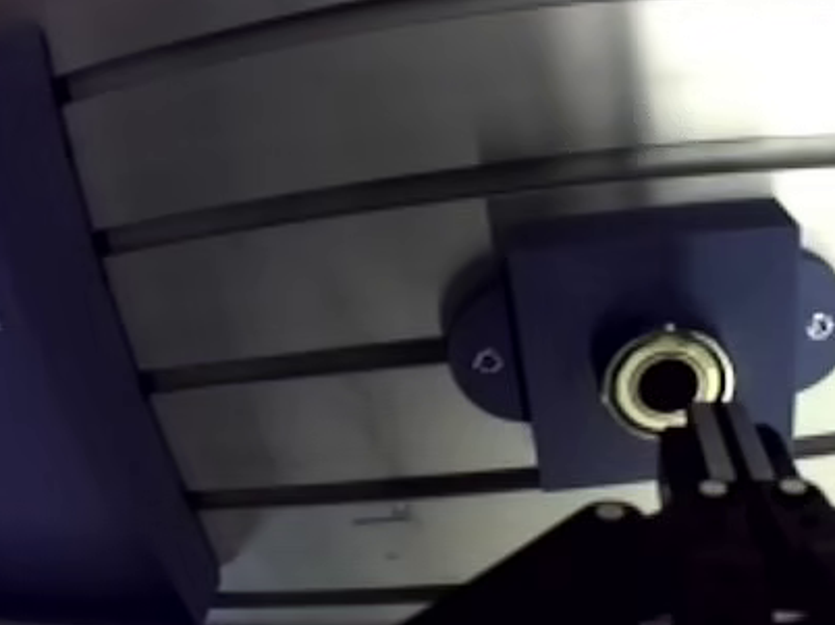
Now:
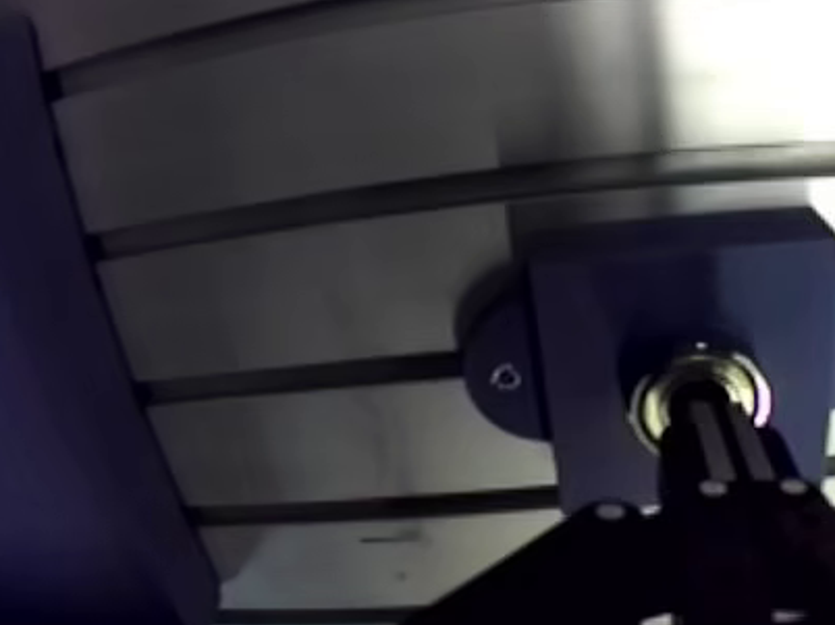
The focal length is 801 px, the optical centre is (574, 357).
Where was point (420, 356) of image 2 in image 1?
[408, 342]
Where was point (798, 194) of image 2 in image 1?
[763, 186]
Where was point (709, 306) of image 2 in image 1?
[677, 291]
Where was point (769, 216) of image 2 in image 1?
[734, 207]
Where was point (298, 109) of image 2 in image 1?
[293, 111]
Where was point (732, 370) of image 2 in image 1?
[698, 350]
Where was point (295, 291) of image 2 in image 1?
[291, 283]
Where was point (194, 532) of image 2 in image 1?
[194, 516]
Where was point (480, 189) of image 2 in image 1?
[463, 185]
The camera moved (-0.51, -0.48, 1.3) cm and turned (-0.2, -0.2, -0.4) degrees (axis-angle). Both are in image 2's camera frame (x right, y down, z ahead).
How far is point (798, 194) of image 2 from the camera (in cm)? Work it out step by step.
Same point in image 1: (763, 186)
Lens distortion: too large to triangulate
Depth ≈ 20.1 cm
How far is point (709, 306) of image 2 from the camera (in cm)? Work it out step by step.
Same point in image 1: (677, 291)
Lens distortion: small
Corrected for the turn = (677, 291) rotated by (0.2, 0.2, 0.4) degrees = (680, 289)
Parallax in x = 680 − 709 = -29 px
Pixels from centre = 680 − 574 = 106 px
Depth = (focal length × move right − pixels from centre × move ahead) / parallax = (801 × (-0.51) − 106 × 1.3) / (-29) = (-408.51 − 137.8) / (-29) = -546.31 / (-29) = 18.8 cm
